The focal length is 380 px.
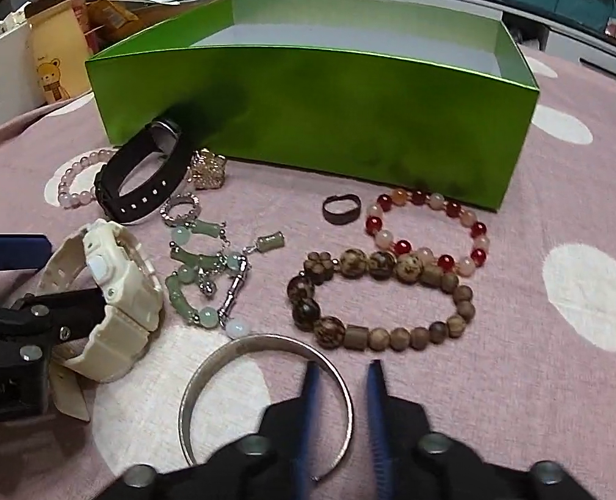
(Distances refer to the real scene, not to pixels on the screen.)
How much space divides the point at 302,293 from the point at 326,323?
18 mm

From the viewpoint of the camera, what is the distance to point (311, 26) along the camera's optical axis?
33.3 cm

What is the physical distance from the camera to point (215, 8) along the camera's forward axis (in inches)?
12.42

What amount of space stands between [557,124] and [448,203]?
196 mm

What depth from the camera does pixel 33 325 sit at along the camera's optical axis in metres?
0.096

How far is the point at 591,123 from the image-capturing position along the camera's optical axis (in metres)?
0.284

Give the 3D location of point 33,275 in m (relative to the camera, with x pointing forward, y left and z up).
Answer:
(0.171, 0.156, -0.011)

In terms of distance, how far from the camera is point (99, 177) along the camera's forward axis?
195 millimetres

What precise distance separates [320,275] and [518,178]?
0.496 ft

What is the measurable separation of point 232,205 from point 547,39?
187.1 centimetres

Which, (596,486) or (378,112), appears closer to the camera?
(596,486)

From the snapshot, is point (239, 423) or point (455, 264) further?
point (455, 264)

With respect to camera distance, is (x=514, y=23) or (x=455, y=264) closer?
(x=455, y=264)

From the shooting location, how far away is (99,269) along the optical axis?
12.0cm

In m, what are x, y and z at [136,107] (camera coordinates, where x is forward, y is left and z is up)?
(0.220, 0.115, 0.096)

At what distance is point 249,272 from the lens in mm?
165

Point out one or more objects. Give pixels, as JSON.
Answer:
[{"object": "silver bangle", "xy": [209, 388]}]

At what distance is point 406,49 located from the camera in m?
0.317
